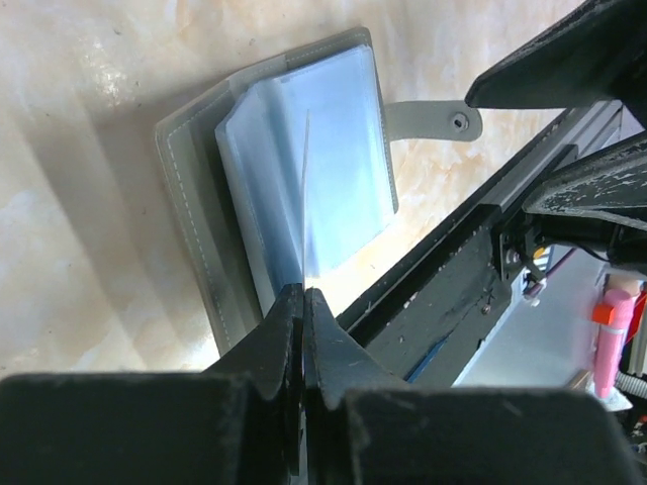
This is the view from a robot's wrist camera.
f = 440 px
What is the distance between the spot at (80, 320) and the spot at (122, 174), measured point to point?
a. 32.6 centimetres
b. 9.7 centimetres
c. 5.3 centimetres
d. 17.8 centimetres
c
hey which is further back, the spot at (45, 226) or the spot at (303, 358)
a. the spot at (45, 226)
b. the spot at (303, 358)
a
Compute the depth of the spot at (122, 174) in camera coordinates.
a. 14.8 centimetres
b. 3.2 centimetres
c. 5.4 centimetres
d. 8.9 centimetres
a
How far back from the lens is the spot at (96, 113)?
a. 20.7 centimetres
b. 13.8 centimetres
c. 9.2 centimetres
b
